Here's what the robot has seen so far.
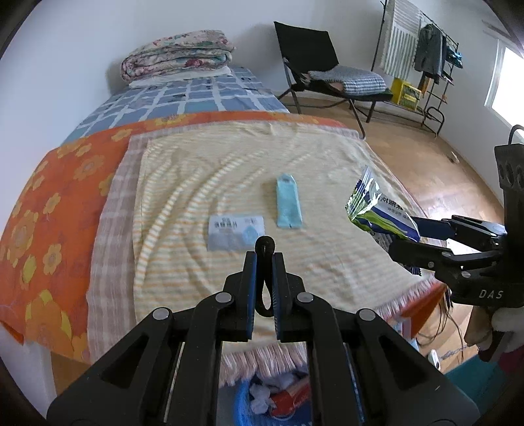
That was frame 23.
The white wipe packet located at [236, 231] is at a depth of 10.5 in.
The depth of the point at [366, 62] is 56.6 in.
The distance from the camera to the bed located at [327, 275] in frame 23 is 9.6 in.
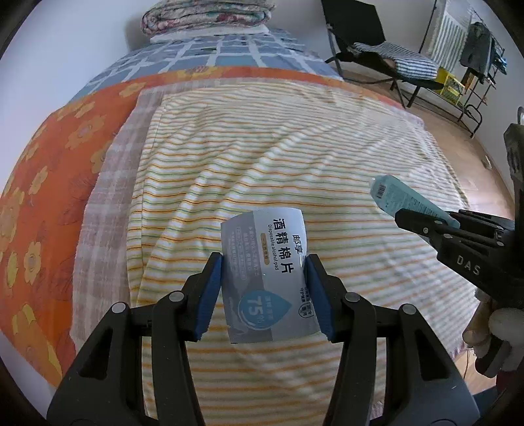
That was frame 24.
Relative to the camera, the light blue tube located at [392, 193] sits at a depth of 6.3 in.
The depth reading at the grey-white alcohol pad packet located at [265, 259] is 4.1 in.
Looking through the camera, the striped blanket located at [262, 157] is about 8.3 in away.
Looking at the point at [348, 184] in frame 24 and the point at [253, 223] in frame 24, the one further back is the point at [348, 184] in frame 24.
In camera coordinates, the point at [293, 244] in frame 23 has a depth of 10.6 in.
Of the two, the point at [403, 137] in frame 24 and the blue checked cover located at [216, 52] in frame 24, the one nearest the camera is the point at [403, 137] in frame 24.
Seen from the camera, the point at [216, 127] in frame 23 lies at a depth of 17.8 in.
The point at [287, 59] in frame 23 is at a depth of 46.4 in.
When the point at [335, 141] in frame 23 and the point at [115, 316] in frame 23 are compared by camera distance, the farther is the point at [335, 141] in frame 23.
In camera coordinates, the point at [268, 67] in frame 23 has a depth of 57.9 in.
